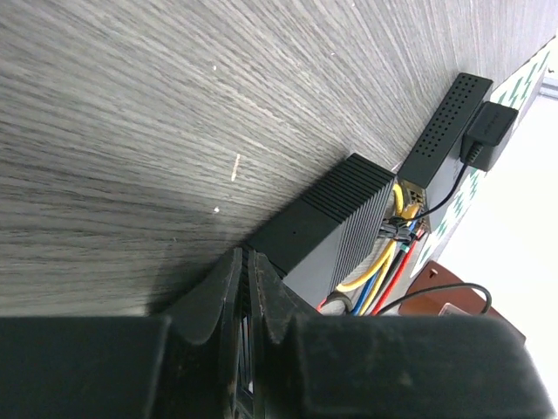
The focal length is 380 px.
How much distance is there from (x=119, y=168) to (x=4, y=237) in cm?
3.2

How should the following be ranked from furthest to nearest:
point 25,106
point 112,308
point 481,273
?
point 481,273 > point 112,308 > point 25,106

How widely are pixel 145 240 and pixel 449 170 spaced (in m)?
0.275

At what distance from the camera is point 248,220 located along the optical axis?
166mm

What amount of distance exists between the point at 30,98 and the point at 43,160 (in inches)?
0.57

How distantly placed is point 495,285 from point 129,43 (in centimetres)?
96.1

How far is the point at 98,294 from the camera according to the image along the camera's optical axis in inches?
4.56

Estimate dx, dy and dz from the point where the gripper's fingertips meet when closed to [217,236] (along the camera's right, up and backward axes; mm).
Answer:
(-11, 8, -4)

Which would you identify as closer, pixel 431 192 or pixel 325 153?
pixel 325 153

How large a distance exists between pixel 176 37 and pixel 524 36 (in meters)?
0.487

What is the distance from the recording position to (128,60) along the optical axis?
8.8cm

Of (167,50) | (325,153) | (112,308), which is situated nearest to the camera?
(167,50)

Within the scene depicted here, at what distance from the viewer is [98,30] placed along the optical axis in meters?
0.080

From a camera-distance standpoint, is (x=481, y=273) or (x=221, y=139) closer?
(x=221, y=139)

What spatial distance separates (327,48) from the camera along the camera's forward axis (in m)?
0.152

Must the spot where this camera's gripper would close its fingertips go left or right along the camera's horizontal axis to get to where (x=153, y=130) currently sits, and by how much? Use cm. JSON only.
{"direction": "left", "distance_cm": 2.1}

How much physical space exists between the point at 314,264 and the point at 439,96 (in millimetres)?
202

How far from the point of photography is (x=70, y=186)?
0.091 m

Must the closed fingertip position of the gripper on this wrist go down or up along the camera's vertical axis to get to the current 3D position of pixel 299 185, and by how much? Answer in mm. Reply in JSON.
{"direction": "up", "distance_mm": 30}

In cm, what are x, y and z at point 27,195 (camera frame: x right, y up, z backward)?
(-5.9, 0.3, -8.4)

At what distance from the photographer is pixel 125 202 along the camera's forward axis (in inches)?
4.22

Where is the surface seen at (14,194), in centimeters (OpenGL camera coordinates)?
(-6.0, 0.3, -8.1)

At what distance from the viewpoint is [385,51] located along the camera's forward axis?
0.634 ft

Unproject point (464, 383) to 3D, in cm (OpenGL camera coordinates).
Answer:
(1.5, -1.4, -3.1)

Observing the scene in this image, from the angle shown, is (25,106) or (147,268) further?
(147,268)

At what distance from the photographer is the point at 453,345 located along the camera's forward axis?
0.033m

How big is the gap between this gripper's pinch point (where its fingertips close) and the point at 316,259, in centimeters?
4.2
